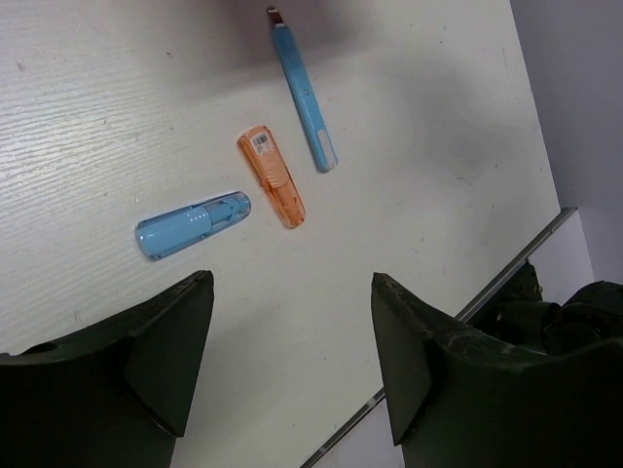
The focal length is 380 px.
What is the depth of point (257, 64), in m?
0.311
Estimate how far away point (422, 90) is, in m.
0.427
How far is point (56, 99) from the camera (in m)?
0.232
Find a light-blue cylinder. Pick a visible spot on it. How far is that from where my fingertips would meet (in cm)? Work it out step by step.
Where the fingertips would meet: pixel (290, 280), depth ≈ 14.9 cm
Light-blue cylinder: pixel (193, 224), depth ≈ 26.5 cm
Ahead = object depth - fingertip depth = 26.5 - 14.9 = 11.6 cm
Right of the fingertips ≈ -7.2 cm
Down from the fingertips ≈ -2.6 cm
Total distance = sqrt(ahead^2 + right^2 + down^2) = sqrt(11.6^2 + (-7.2)^2 + (-2.6)^2) = 13.9 cm
